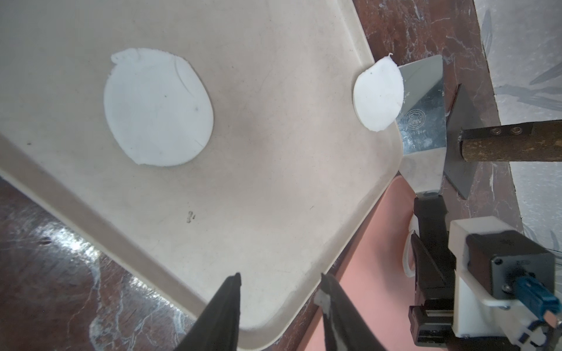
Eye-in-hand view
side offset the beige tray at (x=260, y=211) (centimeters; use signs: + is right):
-1.6
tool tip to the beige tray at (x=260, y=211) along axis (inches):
2.9
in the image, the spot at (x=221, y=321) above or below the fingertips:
below
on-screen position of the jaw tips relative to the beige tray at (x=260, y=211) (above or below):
below
